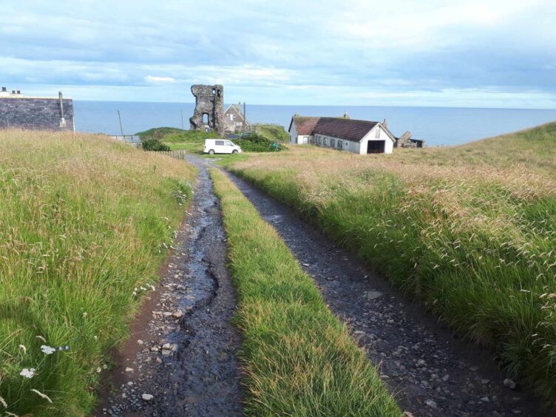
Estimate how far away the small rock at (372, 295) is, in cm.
635.4
